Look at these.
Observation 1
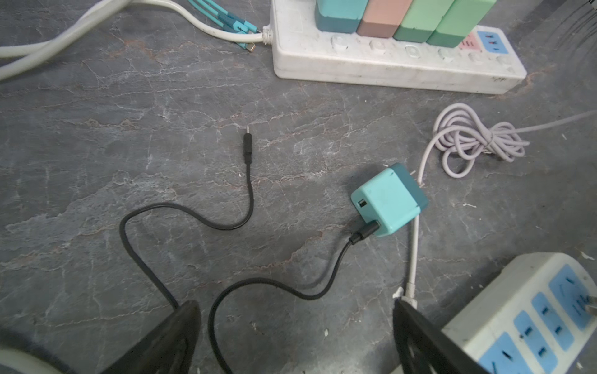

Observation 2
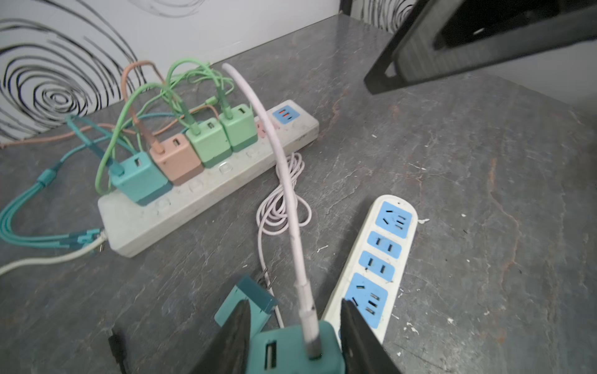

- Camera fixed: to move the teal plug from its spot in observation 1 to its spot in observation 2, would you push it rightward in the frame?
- No.
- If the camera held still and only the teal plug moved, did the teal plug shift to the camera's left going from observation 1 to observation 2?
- Yes.
